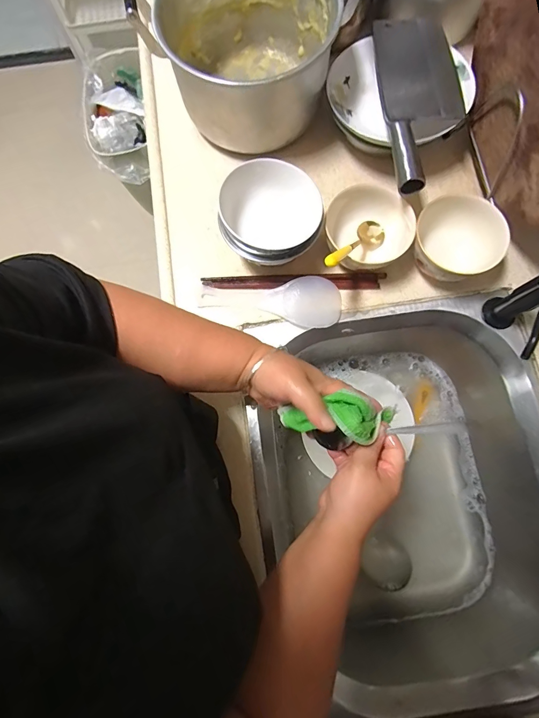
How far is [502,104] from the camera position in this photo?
1.518ft

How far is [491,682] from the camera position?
0.424m

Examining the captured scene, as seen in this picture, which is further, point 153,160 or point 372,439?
point 153,160

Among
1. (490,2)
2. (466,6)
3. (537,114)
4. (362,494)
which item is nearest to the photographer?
(362,494)

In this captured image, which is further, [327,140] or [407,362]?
[407,362]

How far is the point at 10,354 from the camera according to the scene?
7.56 inches

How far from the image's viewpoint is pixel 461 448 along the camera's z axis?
610 mm

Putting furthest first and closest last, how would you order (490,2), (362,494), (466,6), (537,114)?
(466,6), (490,2), (537,114), (362,494)

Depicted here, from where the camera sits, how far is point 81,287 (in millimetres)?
303

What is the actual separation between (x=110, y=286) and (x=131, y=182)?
56.1 centimetres

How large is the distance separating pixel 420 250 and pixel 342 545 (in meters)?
0.362

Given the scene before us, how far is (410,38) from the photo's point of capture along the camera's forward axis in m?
0.529

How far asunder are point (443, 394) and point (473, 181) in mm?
346

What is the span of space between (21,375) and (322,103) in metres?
0.546

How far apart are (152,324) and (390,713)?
50.0 centimetres

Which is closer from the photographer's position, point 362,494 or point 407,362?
point 362,494

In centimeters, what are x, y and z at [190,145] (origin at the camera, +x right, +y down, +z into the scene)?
(-20.1, -54.2, 89.4)

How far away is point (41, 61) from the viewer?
1837 mm

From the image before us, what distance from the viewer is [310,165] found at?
0.564 m

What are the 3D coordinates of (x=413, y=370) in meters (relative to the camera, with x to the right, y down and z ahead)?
(0.259, 0.021, 0.636)

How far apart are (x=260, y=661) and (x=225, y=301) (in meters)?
0.395

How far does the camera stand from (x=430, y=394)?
0.625 metres

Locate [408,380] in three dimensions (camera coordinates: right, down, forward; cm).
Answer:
(24.9, 3.9, 63.2)
